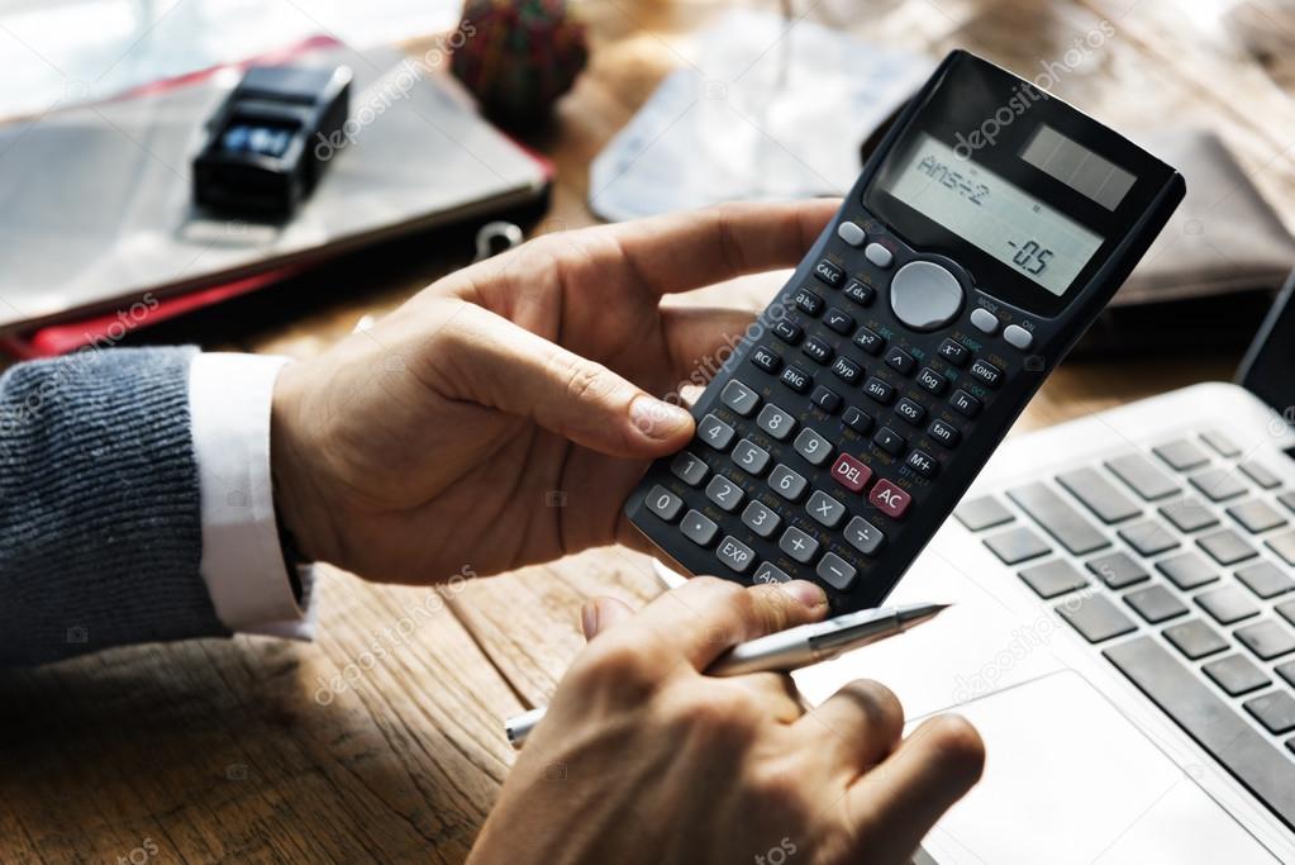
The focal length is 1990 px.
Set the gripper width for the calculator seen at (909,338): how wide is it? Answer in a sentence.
I'd put it at 7.4cm.

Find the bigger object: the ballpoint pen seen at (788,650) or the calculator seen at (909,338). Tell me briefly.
the calculator

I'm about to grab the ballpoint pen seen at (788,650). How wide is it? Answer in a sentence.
My estimate is 1.0cm.

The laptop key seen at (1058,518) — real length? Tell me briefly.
Estimated 3.1cm.

